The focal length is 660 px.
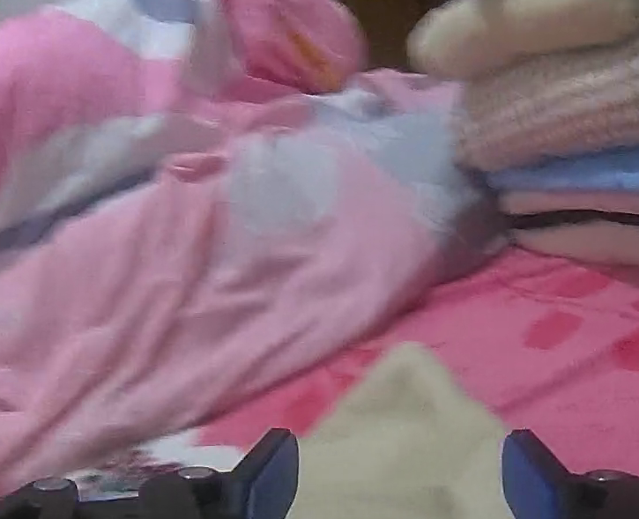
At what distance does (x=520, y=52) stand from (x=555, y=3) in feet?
0.169

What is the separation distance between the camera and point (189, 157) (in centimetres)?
61.6

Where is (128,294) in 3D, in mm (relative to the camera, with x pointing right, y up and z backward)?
(-170, -29, -569)

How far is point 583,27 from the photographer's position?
0.320 metres

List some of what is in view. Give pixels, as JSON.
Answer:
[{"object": "beige trousers", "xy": [404, 417]}]

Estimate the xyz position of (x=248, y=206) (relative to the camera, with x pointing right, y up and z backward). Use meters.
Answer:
(-0.062, 0.047, -0.580)

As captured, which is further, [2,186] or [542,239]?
[2,186]

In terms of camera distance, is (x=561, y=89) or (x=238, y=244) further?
(x=238, y=244)

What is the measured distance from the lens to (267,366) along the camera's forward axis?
0.507 m

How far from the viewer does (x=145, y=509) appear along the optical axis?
8.8 centimetres

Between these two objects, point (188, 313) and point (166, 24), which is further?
point (166, 24)

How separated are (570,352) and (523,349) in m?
0.038

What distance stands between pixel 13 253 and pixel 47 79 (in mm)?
190

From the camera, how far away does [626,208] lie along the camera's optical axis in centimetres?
37.6

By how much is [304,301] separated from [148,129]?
27.2 centimetres

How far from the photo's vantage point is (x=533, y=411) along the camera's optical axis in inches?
13.42

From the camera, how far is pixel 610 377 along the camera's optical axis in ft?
1.106

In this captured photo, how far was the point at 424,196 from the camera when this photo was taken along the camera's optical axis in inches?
22.24
